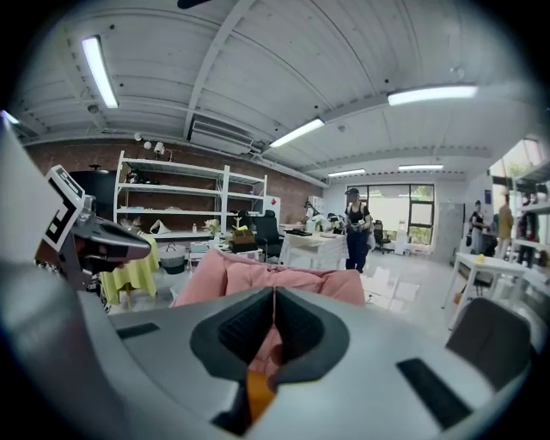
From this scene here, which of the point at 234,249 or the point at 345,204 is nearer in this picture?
the point at 234,249

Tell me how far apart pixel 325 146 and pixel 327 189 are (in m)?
2.402

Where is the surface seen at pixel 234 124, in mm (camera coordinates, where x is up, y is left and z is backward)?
(1840, 786, -2022)

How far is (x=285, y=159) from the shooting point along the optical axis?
3.912 meters

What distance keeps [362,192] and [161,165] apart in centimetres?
597.1

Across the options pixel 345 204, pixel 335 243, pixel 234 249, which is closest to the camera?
pixel 234 249

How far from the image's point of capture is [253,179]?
112.20 inches

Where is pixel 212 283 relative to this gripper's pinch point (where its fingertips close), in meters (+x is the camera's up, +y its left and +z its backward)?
(-0.183, 0.240, -0.343)

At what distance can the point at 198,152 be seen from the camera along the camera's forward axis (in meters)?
2.514

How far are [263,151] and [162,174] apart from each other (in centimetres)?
238.4

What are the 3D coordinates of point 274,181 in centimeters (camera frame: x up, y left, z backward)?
(127.4, 5.5, -393.9)

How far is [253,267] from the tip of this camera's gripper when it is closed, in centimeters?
41.4

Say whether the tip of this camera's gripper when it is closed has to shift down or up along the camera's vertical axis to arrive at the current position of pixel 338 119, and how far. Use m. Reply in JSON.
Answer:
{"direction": "up", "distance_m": 1.693}

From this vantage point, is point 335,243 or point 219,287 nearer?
point 219,287

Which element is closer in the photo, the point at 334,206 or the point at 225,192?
the point at 225,192

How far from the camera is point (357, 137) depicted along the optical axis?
227.7 centimetres

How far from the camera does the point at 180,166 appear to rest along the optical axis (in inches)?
73.15

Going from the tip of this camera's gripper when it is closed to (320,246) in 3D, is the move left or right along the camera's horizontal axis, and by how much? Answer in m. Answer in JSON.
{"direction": "right", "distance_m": 0.498}

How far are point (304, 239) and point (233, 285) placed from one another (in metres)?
1.224

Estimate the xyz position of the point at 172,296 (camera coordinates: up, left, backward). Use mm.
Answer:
(-907, 1268, -1203)

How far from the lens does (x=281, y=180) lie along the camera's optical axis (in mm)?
4111

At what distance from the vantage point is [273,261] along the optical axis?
2.722 meters

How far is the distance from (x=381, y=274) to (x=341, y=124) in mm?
3184

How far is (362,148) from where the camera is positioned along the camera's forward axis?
2651mm

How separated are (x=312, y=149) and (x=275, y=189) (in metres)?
1.589

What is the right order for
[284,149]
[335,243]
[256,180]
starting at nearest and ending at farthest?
1. [335,243]
2. [256,180]
3. [284,149]

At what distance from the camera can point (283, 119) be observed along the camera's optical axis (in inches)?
79.81
